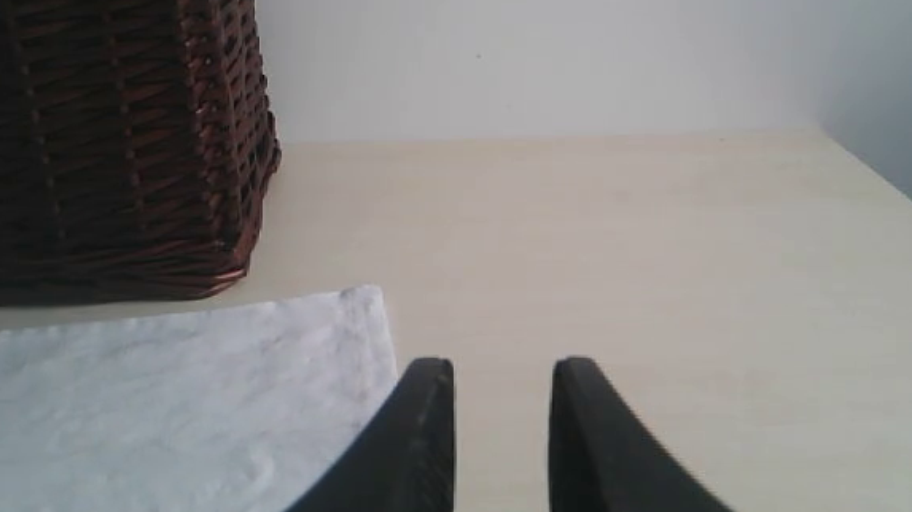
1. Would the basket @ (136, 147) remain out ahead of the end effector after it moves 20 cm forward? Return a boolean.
True
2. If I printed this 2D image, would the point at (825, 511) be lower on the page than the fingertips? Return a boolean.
True
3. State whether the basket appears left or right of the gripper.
left
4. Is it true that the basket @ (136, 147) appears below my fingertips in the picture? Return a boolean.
False
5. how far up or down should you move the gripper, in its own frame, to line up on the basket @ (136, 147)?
5.3 cm down
